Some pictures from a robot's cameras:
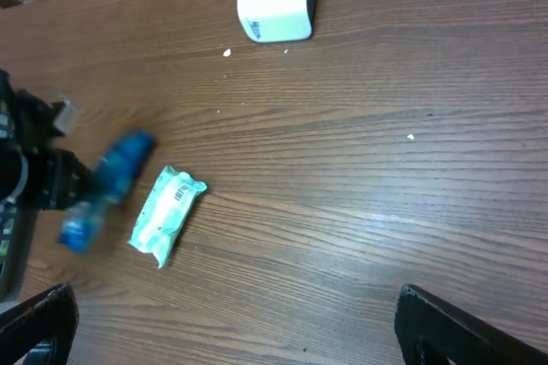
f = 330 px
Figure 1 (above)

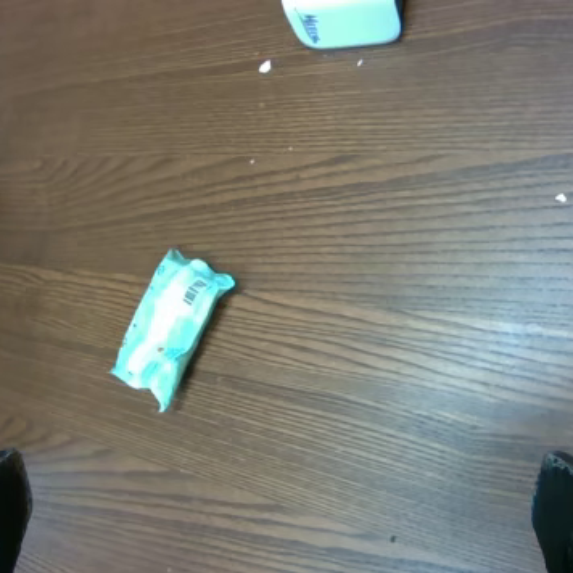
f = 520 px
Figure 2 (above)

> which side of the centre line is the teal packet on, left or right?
left
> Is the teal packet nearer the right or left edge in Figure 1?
left
